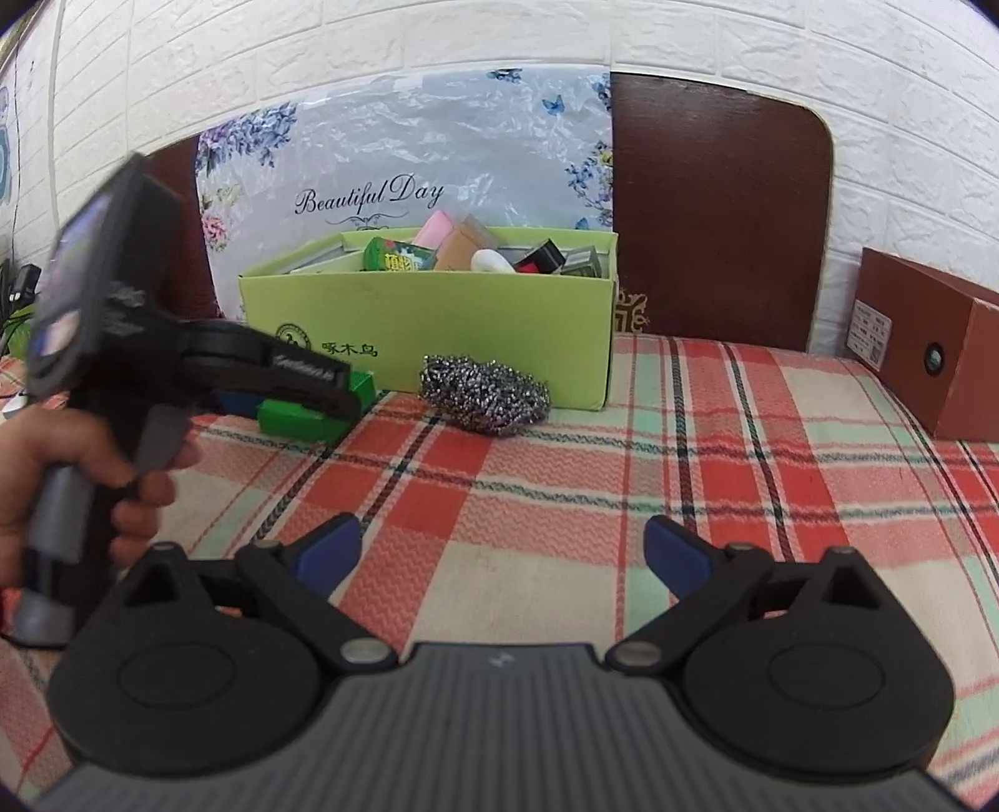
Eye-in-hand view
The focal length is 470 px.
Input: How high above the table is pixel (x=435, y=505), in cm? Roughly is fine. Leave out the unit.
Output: 0
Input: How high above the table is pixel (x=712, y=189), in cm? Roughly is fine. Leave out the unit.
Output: 13
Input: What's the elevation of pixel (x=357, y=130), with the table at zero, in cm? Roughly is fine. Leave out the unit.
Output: 19
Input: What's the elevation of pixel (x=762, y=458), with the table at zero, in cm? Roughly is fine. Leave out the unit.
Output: 0
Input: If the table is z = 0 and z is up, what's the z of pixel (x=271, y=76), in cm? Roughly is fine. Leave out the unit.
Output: 28
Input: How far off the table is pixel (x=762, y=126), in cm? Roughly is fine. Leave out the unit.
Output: 20
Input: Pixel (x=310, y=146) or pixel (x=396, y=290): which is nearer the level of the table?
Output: pixel (x=396, y=290)
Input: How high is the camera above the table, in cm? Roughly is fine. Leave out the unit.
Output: 16
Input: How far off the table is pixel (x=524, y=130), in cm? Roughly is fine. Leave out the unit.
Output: 17
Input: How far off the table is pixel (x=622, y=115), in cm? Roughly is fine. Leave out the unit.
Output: 19
